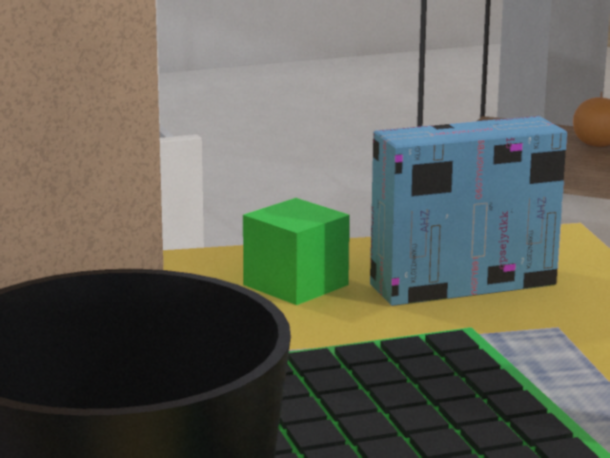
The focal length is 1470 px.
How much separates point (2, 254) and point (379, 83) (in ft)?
10.851

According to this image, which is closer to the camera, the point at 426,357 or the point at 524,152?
the point at 426,357

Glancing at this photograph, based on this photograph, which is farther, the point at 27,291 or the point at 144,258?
the point at 144,258

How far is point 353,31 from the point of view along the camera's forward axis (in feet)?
12.869

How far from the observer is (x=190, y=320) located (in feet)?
1.296

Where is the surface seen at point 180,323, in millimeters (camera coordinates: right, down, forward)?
(-34, 26, 396)

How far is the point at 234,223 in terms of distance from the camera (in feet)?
8.798

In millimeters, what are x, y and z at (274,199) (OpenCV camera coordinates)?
(-59, -56, 2811)

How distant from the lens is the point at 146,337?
0.400m

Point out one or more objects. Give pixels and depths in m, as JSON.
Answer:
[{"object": "block", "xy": [295, 250], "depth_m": 0.643}]

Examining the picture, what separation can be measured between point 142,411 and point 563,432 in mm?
224

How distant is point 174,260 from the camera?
70.4 centimetres

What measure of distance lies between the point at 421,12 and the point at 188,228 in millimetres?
706

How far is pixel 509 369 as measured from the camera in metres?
0.557

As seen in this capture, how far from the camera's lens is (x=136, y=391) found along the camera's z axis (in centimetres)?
40.3

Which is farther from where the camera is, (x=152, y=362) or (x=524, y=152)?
(x=524, y=152)

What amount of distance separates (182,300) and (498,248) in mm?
290

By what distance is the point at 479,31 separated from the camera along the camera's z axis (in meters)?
4.066
